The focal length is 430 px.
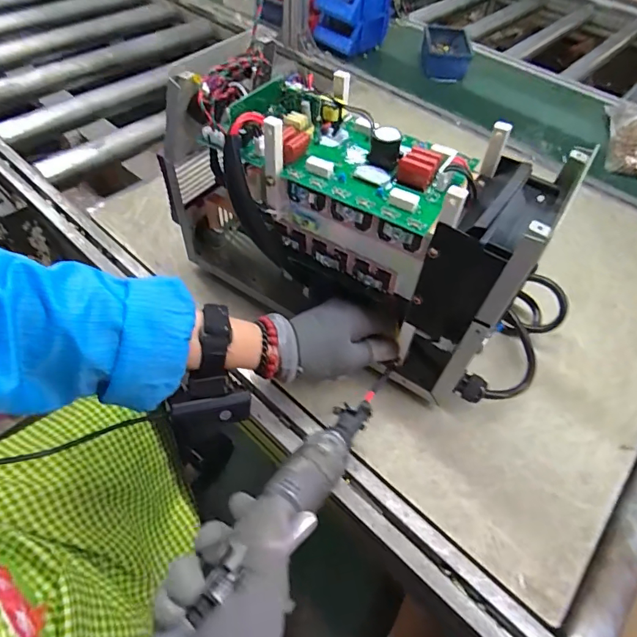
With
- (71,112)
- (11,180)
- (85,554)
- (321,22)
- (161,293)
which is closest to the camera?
(161,293)

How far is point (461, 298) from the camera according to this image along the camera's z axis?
1.198ft

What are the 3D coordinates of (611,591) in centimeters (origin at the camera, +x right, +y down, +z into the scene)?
(25.5, 23.8, 37.8)

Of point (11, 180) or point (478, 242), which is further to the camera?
point (11, 180)

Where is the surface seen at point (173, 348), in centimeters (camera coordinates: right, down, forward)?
(-11.4, 2.3, 34.0)

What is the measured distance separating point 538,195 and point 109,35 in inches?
45.13

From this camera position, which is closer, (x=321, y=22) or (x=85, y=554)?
(x=85, y=554)

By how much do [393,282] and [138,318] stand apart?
220mm

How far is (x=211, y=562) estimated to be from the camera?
284 mm

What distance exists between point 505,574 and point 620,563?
115 millimetres

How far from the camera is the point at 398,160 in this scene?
36.4cm

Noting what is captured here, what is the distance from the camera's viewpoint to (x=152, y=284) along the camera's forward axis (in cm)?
35.6

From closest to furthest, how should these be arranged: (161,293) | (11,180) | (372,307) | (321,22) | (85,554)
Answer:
(161,293) < (372,307) < (85,554) < (11,180) < (321,22)

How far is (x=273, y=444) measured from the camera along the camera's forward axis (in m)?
0.439

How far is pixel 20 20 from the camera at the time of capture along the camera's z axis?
1.087 metres

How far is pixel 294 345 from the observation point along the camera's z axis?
1.277ft

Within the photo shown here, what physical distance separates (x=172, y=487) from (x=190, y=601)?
402mm

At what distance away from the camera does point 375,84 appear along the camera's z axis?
0.892 m

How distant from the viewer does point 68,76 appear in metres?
0.899

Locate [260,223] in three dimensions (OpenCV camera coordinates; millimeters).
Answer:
(-59, -97, 441)

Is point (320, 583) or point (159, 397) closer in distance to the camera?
point (159, 397)

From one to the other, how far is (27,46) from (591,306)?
1200 mm

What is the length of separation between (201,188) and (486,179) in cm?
31.7
